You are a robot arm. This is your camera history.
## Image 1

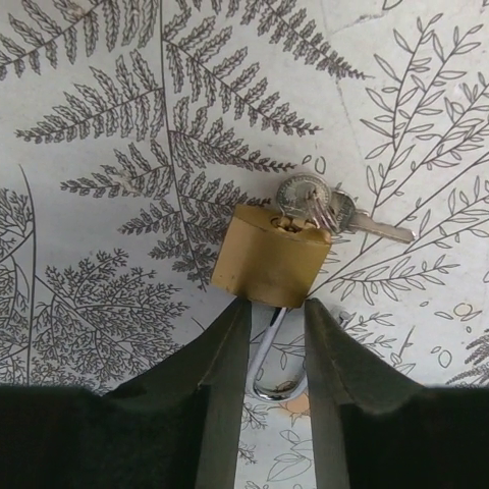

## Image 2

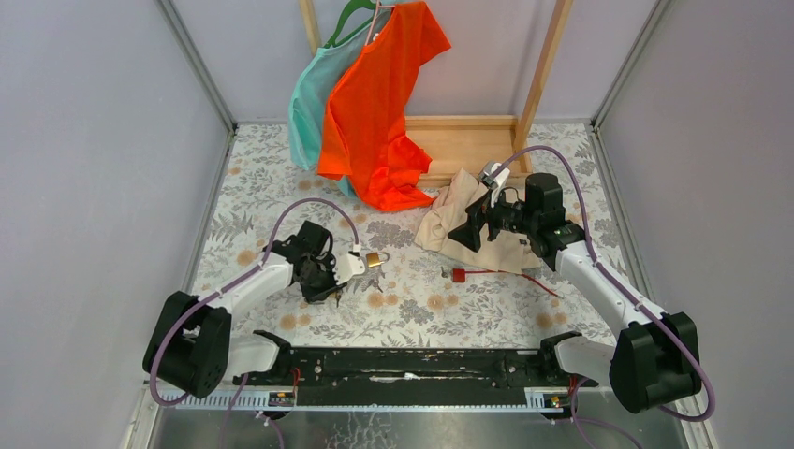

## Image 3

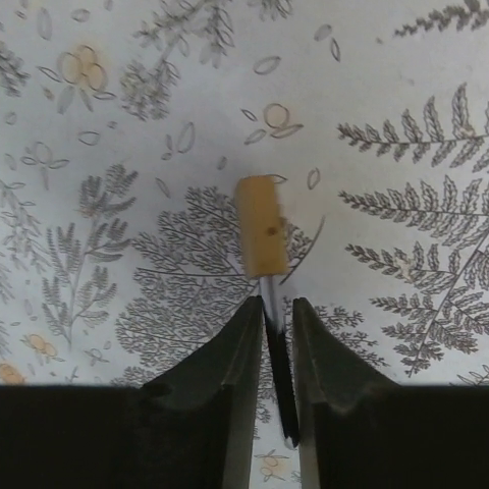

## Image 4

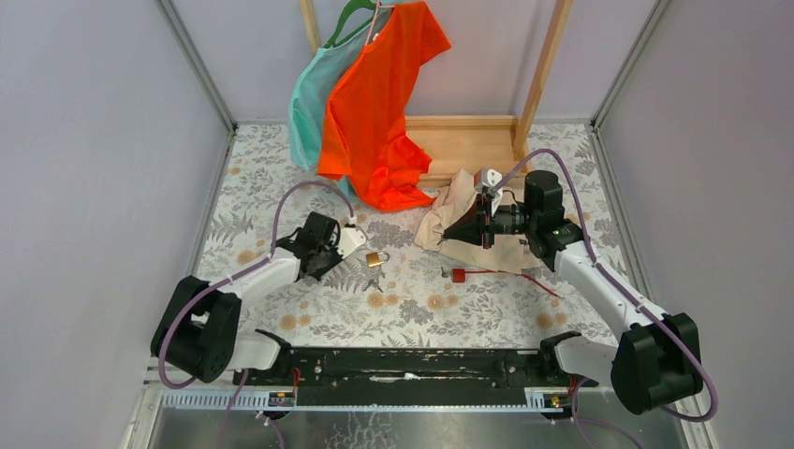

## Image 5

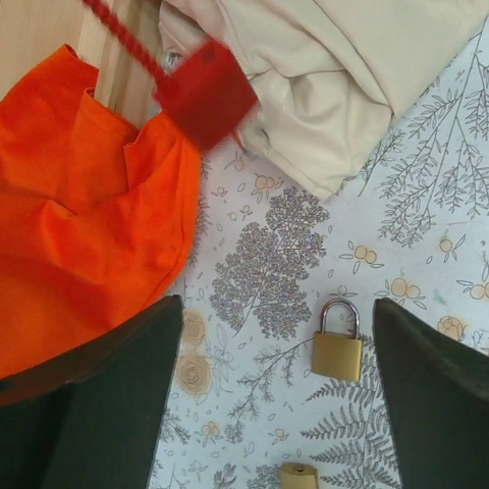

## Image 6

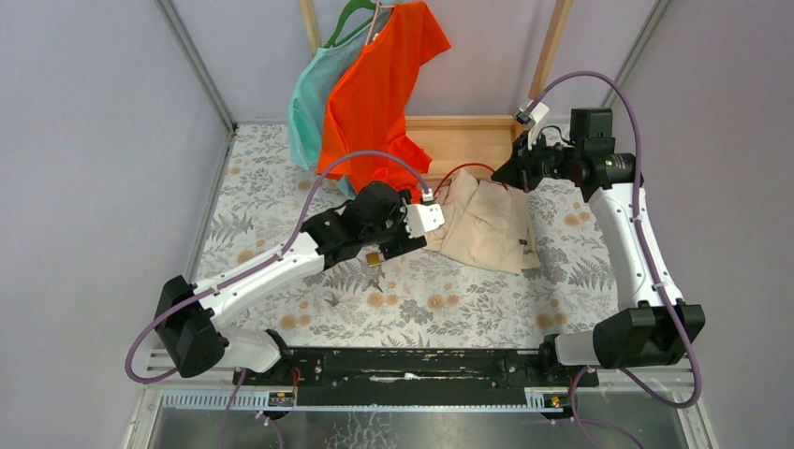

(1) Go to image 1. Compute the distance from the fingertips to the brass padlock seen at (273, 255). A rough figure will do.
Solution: 1 in
